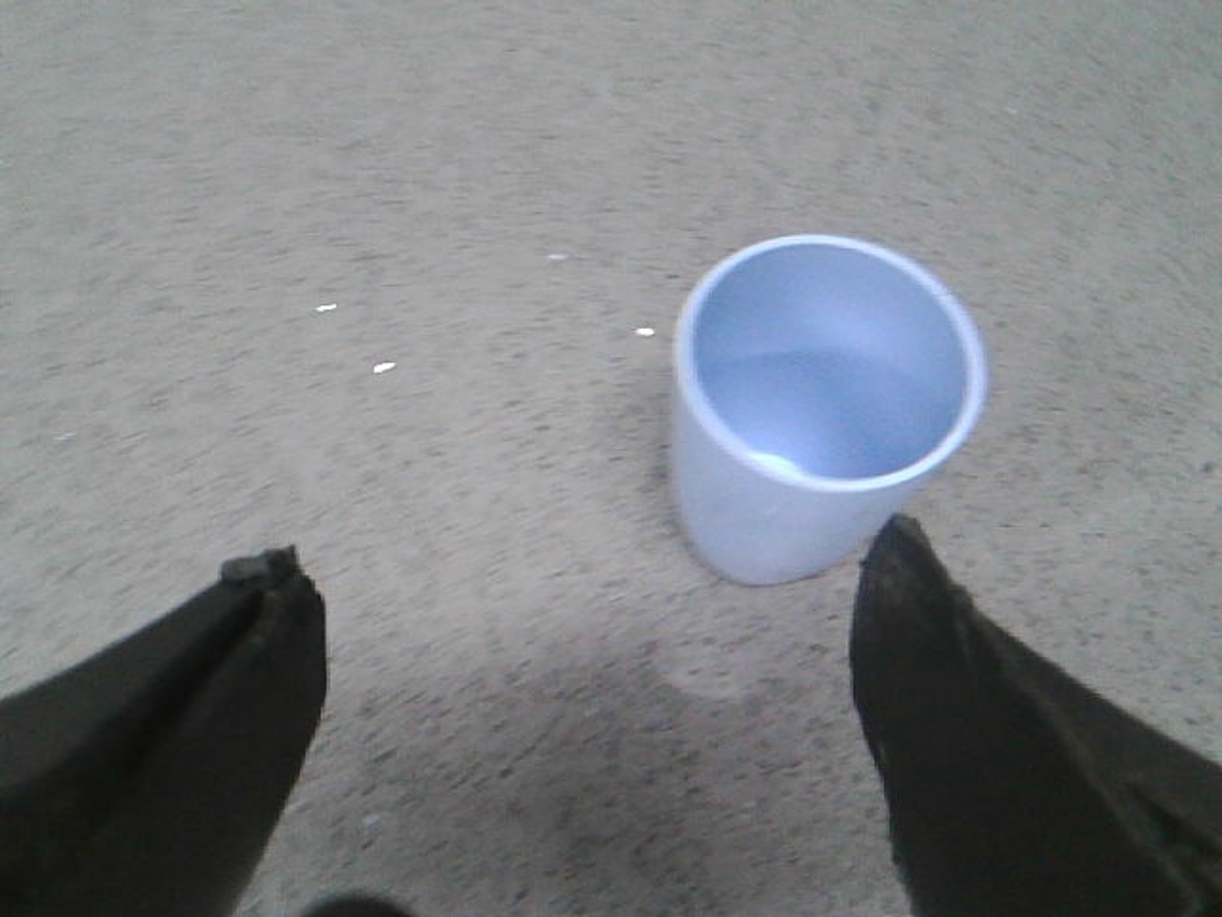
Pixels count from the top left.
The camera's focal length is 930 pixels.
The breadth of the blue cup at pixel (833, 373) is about 10.0 centimeters.
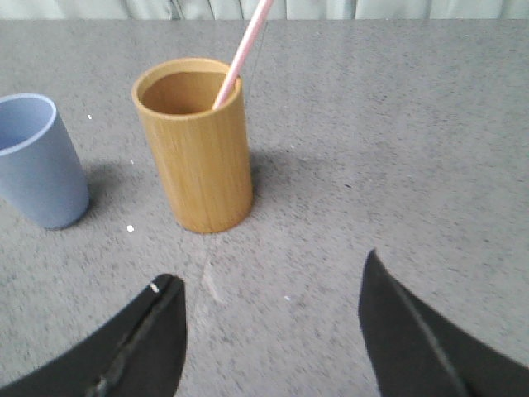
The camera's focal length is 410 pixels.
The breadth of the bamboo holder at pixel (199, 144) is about 7.4 centimeters.
